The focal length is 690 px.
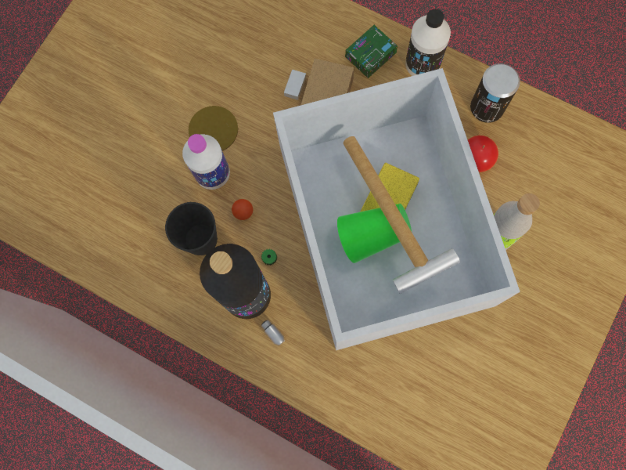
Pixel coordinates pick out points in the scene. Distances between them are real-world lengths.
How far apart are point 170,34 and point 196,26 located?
56 mm

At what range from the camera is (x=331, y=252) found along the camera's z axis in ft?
4.21

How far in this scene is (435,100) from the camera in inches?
48.73

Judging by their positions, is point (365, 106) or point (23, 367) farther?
point (365, 106)

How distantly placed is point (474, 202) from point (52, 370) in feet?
2.36

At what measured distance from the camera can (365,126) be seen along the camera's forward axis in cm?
131.1

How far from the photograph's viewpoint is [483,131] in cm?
133.3

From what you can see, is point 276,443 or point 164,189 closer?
point 164,189

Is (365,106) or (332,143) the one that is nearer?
(365,106)

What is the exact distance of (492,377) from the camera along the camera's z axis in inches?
48.18

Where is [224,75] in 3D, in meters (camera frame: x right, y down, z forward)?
(-0.177, -0.317, 1.376)

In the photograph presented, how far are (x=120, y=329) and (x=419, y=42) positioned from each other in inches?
52.56

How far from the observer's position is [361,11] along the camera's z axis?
1401 millimetres

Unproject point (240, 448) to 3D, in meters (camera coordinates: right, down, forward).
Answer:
(-0.138, 0.407, 1.319)

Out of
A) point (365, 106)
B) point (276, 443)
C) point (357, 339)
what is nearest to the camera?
point (357, 339)

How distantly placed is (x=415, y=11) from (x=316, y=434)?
142.3cm

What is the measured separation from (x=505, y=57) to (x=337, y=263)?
52.94 inches

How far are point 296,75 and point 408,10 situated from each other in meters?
1.15

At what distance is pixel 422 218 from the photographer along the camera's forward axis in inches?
50.89

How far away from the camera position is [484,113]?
1297 mm

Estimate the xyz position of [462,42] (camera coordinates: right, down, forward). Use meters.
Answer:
(0.500, -0.644, 2.316)

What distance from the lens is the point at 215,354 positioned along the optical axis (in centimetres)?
124.7

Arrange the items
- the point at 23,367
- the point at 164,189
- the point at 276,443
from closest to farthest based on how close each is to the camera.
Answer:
the point at 23,367, the point at 164,189, the point at 276,443
